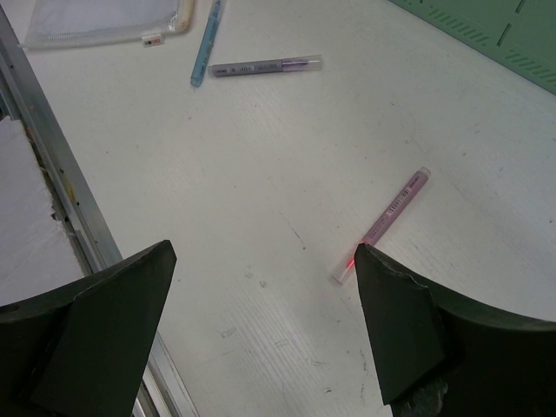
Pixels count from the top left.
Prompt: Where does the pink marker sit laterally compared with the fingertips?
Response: 5.0 in right

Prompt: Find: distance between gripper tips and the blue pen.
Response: 12.1 in

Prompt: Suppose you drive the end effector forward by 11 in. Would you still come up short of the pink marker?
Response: no

